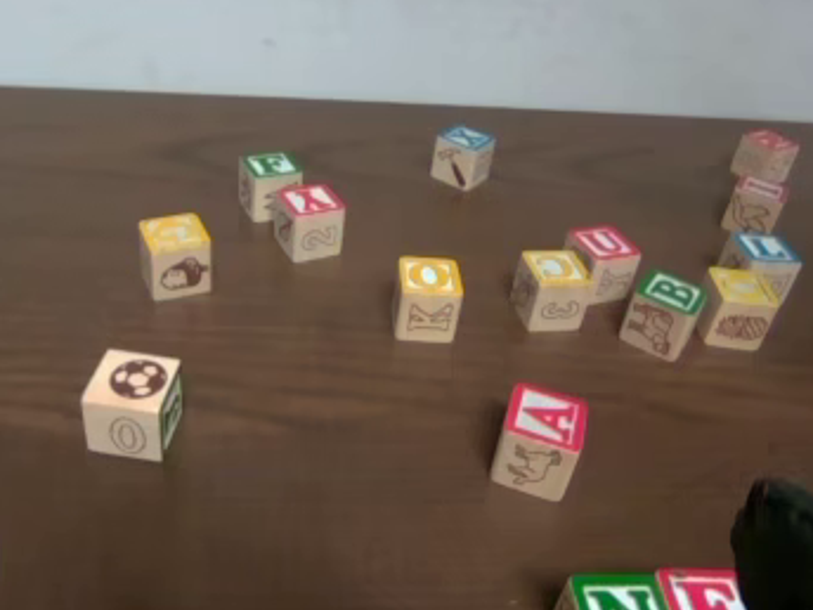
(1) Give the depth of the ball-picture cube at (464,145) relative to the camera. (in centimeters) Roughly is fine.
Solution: 50 cm
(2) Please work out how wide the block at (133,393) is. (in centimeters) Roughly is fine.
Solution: 4 cm
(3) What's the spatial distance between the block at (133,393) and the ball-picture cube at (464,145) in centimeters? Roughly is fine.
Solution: 29 cm
